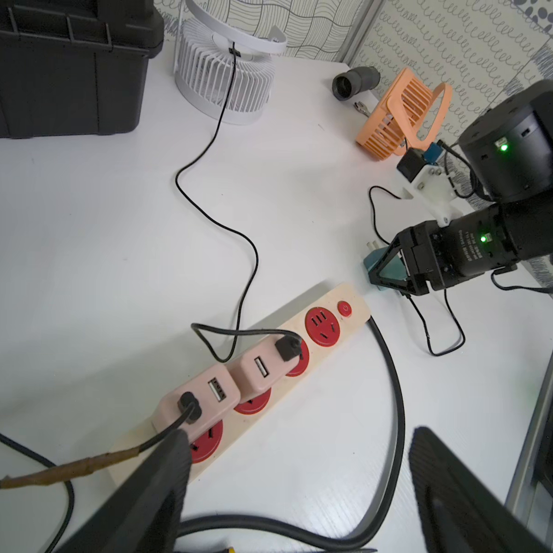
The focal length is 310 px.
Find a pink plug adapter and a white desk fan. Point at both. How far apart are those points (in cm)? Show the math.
Pink plug adapter: at (267, 361), depth: about 19.2 cm
White desk fan: at (206, 37), depth: about 36.2 cm
Gap across the image: about 32.1 cm
Depth gap = 36.2 - 19.2 = 17.0 cm
Straight-line distance = sqrt(gap across the image^2 + depth gap^2) = sqrt(32.1^2 + 17.0^2) = 36.3 cm
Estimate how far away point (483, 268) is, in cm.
31.0
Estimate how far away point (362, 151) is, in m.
0.546
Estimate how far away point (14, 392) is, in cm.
19.0
